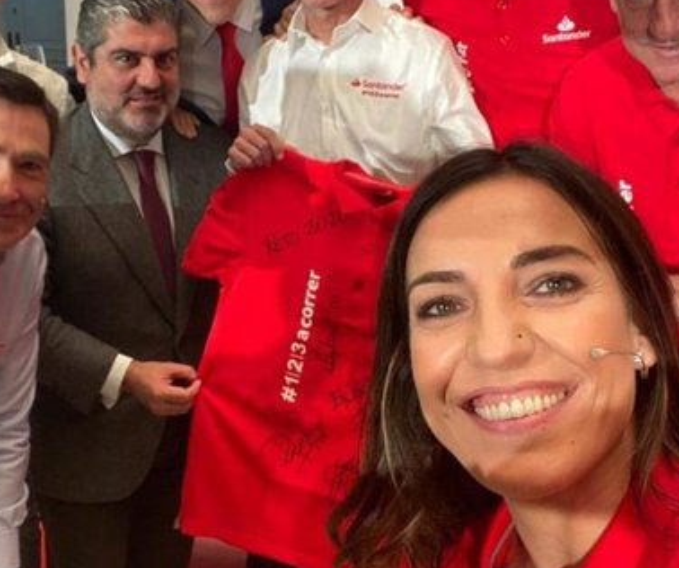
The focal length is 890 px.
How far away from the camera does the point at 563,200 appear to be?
893mm

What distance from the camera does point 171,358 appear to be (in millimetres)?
1903

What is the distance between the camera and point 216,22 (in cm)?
195

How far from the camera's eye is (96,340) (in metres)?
1.79

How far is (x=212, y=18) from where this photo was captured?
6.36 ft

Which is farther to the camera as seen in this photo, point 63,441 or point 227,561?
point 227,561

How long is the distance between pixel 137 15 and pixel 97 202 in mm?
371

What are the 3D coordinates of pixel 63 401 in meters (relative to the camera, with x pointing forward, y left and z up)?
(1.88, 0.57, -0.24)

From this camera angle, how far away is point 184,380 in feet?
5.90

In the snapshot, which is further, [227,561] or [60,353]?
[227,561]

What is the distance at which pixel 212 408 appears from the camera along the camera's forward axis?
1.80 meters

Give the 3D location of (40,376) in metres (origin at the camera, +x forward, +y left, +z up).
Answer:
(1.82, 0.59, -0.18)

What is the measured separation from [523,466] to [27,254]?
3.80ft

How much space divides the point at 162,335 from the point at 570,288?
47.0 inches

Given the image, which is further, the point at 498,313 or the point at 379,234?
the point at 379,234

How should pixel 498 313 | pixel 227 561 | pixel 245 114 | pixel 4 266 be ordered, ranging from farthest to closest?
pixel 227 561 → pixel 245 114 → pixel 4 266 → pixel 498 313

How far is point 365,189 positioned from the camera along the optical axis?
65.1 inches

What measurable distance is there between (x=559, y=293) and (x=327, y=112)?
1.09 m

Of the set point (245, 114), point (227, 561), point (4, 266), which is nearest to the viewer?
point (4, 266)

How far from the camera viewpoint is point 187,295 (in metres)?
1.87

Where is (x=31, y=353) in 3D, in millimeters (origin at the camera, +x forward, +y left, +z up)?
(1746, 586, -132)

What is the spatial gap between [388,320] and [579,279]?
0.25m

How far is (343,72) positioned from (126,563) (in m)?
1.19
